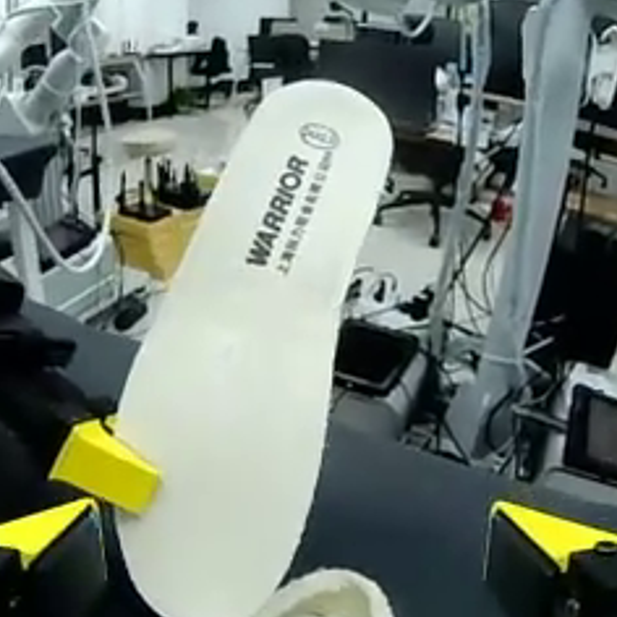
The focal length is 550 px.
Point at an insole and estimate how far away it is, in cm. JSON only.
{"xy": [231, 380], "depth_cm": 21.1}
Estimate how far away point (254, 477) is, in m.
0.20
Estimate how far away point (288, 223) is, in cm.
22.8
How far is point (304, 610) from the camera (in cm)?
25.3
